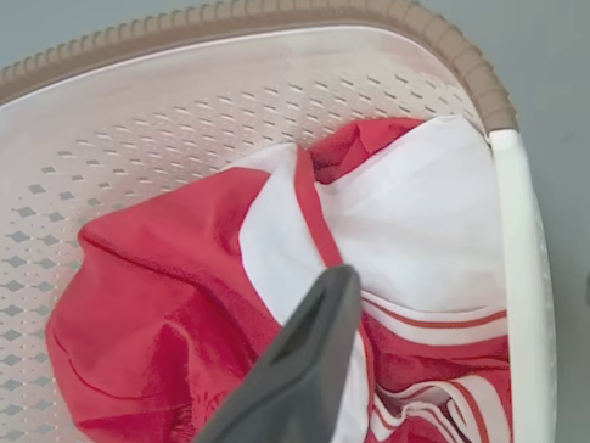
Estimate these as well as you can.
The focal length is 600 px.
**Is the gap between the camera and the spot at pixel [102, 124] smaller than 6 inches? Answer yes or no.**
no

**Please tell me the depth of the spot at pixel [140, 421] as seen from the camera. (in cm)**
about 31.7 centimetres

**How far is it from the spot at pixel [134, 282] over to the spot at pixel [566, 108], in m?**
about 0.235 metres

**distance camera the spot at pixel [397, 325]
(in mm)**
about 272 millimetres

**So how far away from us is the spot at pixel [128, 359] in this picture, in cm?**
about 30.3 centimetres

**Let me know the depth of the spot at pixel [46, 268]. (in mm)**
about 361 millimetres

